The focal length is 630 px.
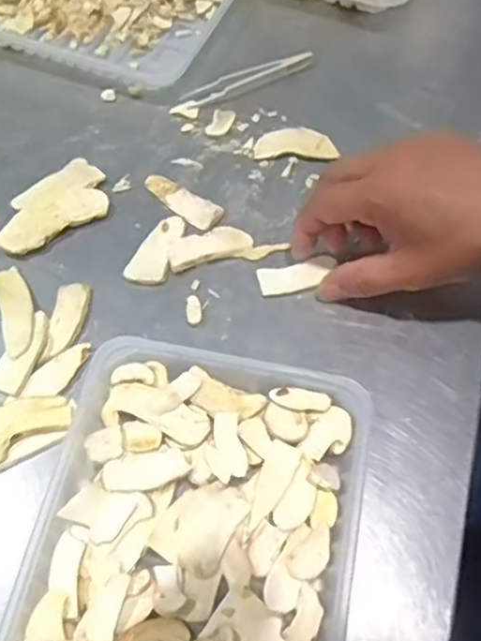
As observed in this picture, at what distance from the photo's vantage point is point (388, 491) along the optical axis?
0.360m

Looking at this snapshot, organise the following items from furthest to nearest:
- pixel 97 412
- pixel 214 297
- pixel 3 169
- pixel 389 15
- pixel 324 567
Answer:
pixel 389 15 > pixel 3 169 > pixel 214 297 > pixel 97 412 > pixel 324 567

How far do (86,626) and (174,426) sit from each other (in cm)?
11.2

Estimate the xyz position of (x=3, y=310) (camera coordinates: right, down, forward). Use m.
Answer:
(-0.151, -0.006, 0.401)

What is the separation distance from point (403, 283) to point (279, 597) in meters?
0.192

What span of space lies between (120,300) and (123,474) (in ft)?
0.399

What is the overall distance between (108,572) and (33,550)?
0.042m

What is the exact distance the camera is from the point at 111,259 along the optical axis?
0.424 meters

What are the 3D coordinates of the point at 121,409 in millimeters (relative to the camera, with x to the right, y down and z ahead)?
(-68, 51, 356)

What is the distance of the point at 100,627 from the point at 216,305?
0.666 ft

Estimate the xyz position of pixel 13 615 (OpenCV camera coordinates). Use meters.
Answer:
(-0.112, 0.146, 0.299)

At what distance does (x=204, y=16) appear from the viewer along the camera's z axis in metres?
0.552

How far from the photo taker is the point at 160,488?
1.096 ft

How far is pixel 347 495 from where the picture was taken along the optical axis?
0.335 metres

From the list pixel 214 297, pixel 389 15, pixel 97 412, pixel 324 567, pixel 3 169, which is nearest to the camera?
pixel 324 567

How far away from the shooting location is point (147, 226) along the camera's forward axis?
43.9 centimetres

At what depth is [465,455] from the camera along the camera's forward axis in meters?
0.365

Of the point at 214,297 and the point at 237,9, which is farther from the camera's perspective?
the point at 237,9

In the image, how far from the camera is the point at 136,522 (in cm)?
32.5

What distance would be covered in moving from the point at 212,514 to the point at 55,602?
0.088 meters

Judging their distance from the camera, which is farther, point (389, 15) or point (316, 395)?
point (389, 15)

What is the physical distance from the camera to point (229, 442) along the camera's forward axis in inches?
13.63

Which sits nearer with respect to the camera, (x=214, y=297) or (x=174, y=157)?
(x=214, y=297)
